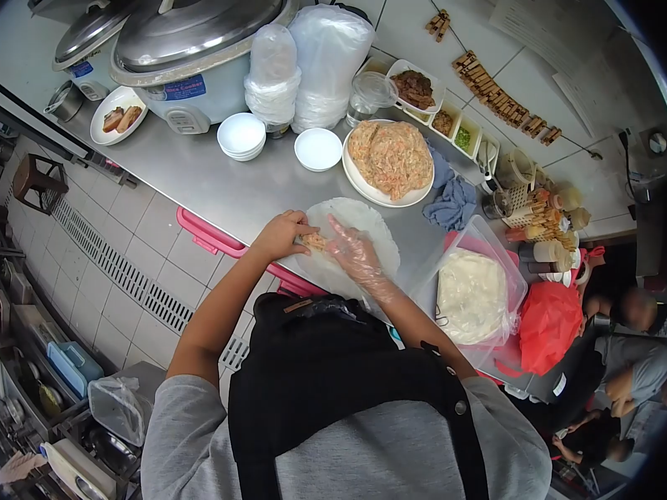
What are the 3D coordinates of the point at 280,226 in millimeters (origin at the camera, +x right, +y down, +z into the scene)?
(-101, -45, 487)

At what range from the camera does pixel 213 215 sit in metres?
0.545

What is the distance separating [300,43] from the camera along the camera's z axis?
0.352 meters

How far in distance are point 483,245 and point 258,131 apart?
64.1cm

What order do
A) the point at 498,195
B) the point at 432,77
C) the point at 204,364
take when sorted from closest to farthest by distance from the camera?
the point at 204,364
the point at 432,77
the point at 498,195

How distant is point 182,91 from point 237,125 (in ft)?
0.501

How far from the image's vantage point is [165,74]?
289mm

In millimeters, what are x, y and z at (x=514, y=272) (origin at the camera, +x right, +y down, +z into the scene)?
(542, 66, 625)

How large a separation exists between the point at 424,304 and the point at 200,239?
701 millimetres

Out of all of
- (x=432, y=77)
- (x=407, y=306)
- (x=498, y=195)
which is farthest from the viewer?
(x=498, y=195)

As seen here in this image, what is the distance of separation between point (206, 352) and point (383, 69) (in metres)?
0.767

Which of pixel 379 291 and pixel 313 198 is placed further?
pixel 313 198

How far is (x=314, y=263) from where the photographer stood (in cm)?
55.8

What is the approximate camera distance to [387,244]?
1.926 ft

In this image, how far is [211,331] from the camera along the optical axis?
323mm

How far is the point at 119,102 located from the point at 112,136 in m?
0.120

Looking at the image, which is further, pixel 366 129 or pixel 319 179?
pixel 319 179

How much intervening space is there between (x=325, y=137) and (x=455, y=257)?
0.424m

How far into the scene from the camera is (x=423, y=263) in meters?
0.617

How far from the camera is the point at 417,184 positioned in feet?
1.881

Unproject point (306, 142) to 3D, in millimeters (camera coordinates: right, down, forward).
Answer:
(-57, -240, 535)

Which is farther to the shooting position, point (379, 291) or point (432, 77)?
point (432, 77)

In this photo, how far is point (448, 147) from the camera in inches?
24.87
